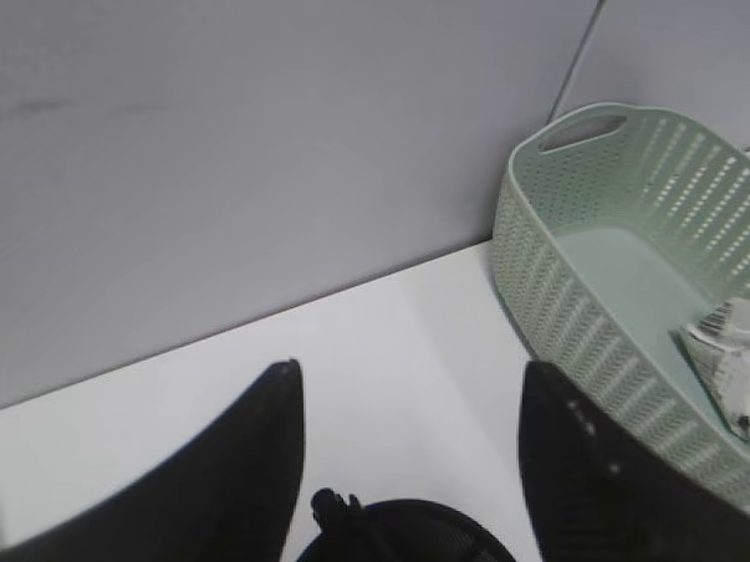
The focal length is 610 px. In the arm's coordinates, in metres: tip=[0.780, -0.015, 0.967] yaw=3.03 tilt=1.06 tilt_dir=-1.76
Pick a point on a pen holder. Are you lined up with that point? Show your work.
Pen holder: at (411, 538)
Spot straight below the gripper: (364, 534)
Gap right in the picture ≈ 0.016 m
Gap up in the picture ≈ 0.002 m
Picture right, in the arm's axes = (cos(yaw), sin(yaw)) = (cos(3.03), sin(3.03)) = (-0.994, 0.111)
Picture up, in the arm's axes = (-sin(yaw), cos(yaw)) = (-0.111, -0.994)
Move = gap right · picture right + gap up · picture up = 0.016 · (-0.994, 0.111) + 0.002 · (-0.111, -0.994) = (-0.016, 0.000) m
New position = tip + move = (0.780, -0.015) + (-0.016, 0.000) = (0.764, -0.015) m
Distance to move = √((-0.016)² + 0.000²) = 0.016 m
Lined up (within 0.02 m)? 0.016 < 0.02, so yes
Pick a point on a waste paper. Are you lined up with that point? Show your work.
Waste paper: at (740, 363)
Spot straight below the gripper: (364, 534)
Gap right in the picture ≈ 0.205 m
Gap up in the picture ≈ 0.110 m
Picture right, in the arm's axes = (cos(yaw), sin(yaw)) = (cos(3.03), sin(3.03)) = (-0.994, 0.111)
Picture up, in the arm's axes = (-sin(yaw), cos(yaw)) = (-0.111, -0.994)
Move = gap right · picture right + gap up · picture up = 0.205 · (-0.994, 0.111) + 0.110 · (-0.111, -0.994) = (-0.216, -0.087) m
New position = tip + move = (0.780, -0.015) + (-0.216, -0.087) = (0.564, -0.102) m
Distance to move = √((-0.216)² + (-0.087)²) = 0.233 m
Lined up (within 0.02 m)? 0.233 ≥ 0.02, so no
